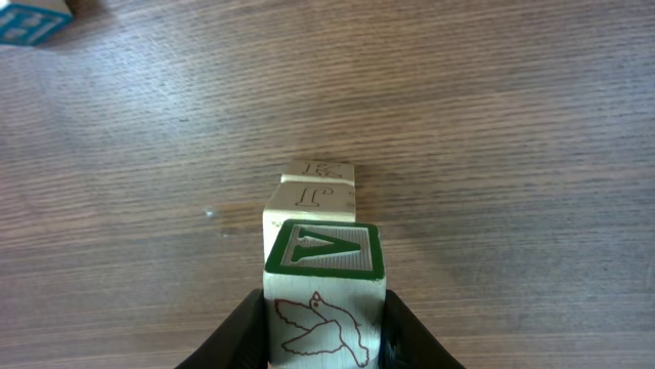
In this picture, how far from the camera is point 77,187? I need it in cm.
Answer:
Point 77,187 sits about 18.1 centimeters away.
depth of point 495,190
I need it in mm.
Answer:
I'd estimate 162 millimeters.
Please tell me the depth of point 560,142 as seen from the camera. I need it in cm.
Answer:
Depth: 15.3 centimeters.
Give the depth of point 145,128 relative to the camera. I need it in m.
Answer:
I'd say 0.167 meters.
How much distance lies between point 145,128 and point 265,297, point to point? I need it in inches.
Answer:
5.0 inches or so.
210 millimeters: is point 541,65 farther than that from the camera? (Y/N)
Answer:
N
